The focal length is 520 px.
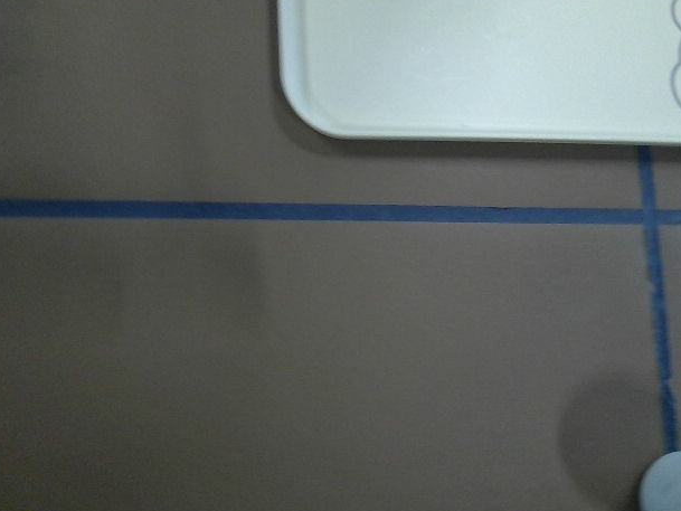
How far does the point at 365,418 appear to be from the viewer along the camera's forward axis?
29.9 cm

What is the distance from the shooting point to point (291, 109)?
309 mm

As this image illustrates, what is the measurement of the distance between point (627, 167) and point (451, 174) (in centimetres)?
11.5

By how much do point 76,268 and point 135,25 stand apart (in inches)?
5.71

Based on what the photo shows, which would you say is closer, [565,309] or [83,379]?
[83,379]

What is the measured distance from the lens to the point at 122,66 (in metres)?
0.30

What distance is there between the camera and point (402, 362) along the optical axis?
303 mm

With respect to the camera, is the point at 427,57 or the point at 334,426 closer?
the point at 334,426

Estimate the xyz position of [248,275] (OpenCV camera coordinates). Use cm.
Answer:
(-5.3, 1.2, 30.0)

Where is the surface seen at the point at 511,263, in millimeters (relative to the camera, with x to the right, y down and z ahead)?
(104, 5, 314)

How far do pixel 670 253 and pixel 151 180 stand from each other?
319mm

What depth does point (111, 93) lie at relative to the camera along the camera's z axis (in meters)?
0.30

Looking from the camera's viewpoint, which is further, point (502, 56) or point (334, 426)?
point (502, 56)

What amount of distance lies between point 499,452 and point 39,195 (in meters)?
0.30

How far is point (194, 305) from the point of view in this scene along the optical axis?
0.971ft

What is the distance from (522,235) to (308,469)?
18.7 cm

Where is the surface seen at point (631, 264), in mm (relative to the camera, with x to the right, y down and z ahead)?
(181, 6, 320)

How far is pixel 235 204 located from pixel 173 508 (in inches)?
6.81

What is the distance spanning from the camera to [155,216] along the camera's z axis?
0.30 m

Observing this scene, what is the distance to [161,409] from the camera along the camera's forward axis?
0.29m

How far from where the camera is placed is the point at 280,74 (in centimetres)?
31.0
